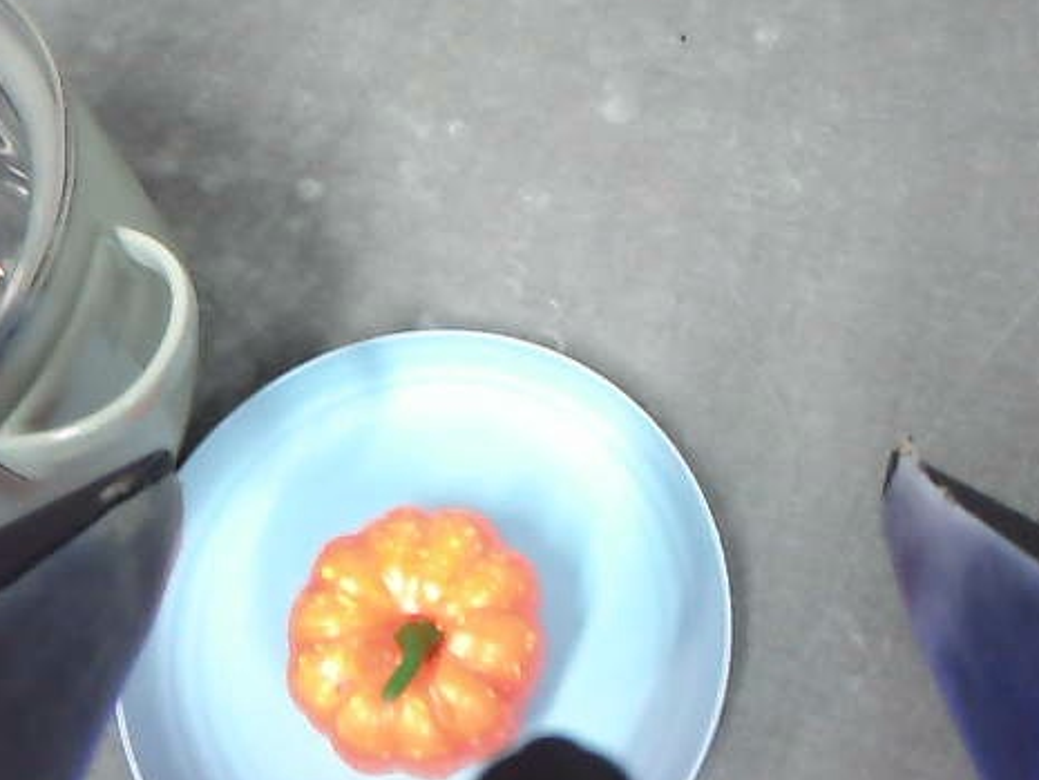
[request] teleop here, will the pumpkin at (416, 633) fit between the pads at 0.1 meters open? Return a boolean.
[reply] true
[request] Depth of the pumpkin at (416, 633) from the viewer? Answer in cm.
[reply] 29.1 centimeters
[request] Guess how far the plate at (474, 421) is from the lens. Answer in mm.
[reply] 386 millimeters
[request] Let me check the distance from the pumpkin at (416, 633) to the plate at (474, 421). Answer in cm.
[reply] 10.7 centimeters
